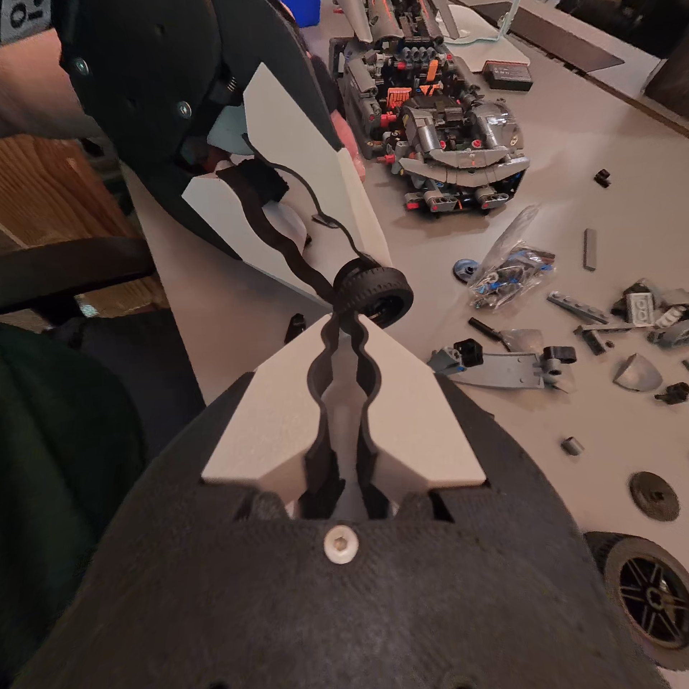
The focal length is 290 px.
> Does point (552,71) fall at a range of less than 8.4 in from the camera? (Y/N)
N
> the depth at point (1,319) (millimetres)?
983 mm
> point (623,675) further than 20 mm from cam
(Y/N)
Y
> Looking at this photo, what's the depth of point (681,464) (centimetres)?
16.7 cm
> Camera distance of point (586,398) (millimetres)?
182 mm
